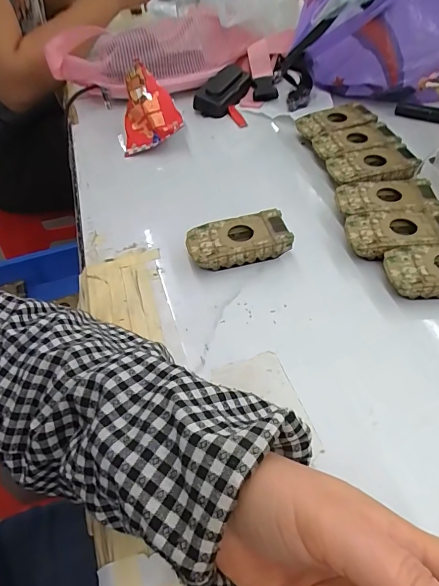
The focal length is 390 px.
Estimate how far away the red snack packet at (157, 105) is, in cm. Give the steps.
Opposite edges: (137, 63), (137, 154)
True size ~ 11.9 cm
Size in pixels = 154 - 63 = 91 px
Distance from the camera = focal length * true size / size in pixels = 390 * 11.9 / 91 = 51.0 cm
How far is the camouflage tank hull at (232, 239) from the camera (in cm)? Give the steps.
Opposite edges: (189, 254), (292, 233)
True size ~ 10.3 cm
Size in pixels = sqrt((292 - 189)**2 + (254 - 233)**2) = 105 px
Distance from the camera = focal length * true size / size in pixels = 390 * 10.3 / 105 = 38.3 cm
